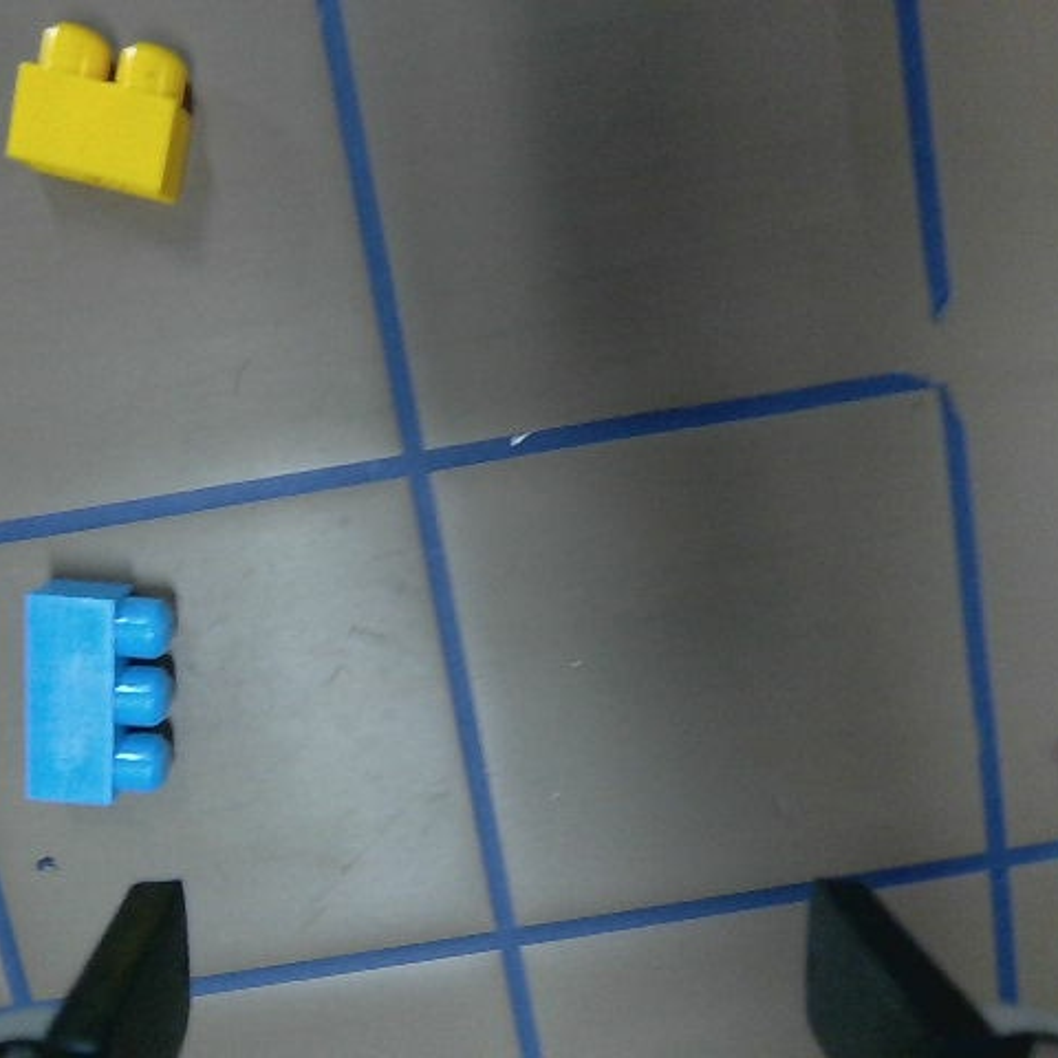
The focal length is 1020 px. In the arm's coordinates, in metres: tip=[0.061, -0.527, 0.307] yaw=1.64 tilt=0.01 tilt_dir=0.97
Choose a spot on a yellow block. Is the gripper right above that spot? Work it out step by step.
Yellow block: pixel (82, 126)
Going straight down, the gripper lands at: (453, 579)
Error right in the picture ≈ -0.144 m
Error up in the picture ≈ 0.192 m
Picture right, in the arm's axes = (cos(yaw), sin(yaw)) = (cos(1.64), sin(1.64)) = (-0.069, 0.998)
Picture up, in the arm's axes = (-sin(yaw), cos(yaw)) = (-0.998, -0.069)
Move = error right × picture right + error up × picture up = -0.144 × (-0.069, 0.998) + 0.192 × (-0.998, -0.069) = (-0.182, -0.157) m
Target = tip + move = (0.061, -0.527) + (-0.182, -0.157) = (-0.121, -0.684) m
Distance to move = √((-0.182)² + (-0.157)²) = 0.240 m
Lined up (within 0.02 m)? 0.240 ≥ 0.02, so no
